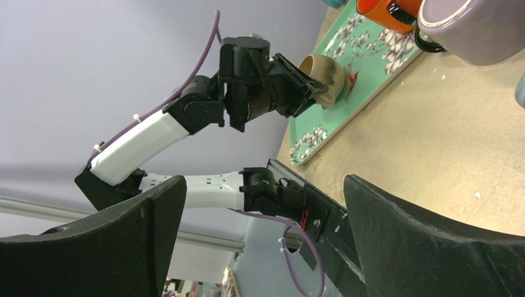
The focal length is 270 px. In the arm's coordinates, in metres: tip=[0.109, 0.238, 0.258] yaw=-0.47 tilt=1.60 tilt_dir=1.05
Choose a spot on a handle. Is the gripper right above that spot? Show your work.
Handle: pixel (431, 49)
Spot straight below the gripper: right of the picture
Error right in the picture ≈ 0.048 m, ignoring height (the point only appears left of the landing spot because of the viewpoint)
Error up in the picture ≈ 0.257 m
Picture right, in the arm's axes = (cos(yaw), sin(yaw)) = (cos(-0.47), sin(-0.47)) = (0.892, -0.453)
Picture up, in the arm's axes = (-sin(yaw), cos(yaw)) = (0.453, 0.892)
Move = error right × picture right + error up × picture up = 0.048 × (0.892, -0.453) + 0.257 × (0.453, 0.892) = (0.159, 0.208) m
New position = tip + move = (0.109, 0.238) + (0.159, 0.208) = (0.268, 0.446) m
Length of the move = √(0.159² + 0.208²) = 0.262 m
Lined up (within 0.02 m)? 0.262 ≥ 0.02, so no
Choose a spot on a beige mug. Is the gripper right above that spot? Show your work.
Beige mug: pixel (319, 66)
Spot straight below the gripper: right of the picture
Error right in the picture ≈ -0.100 m
Error up in the picture ≈ 0.396 m
Picture right, in the arm's axes = (cos(yaw), sin(yaw)) = (cos(-0.47), sin(-0.47)) = (0.892, -0.453)
Picture up, in the arm's axes = (-sin(yaw), cos(yaw)) = (0.453, 0.892)
Move = error right × picture right + error up × picture up = -0.100 × (0.892, -0.453) + 0.396 × (0.453, 0.892) = (0.090, 0.399) m
New position = tip + move = (0.109, 0.238) + (0.090, 0.399) = (0.199, 0.637) m
Length of the move = √(0.090² + 0.399²) = 0.409 m
Lined up (within 0.02 m)? 0.409 ≥ 0.02, so no
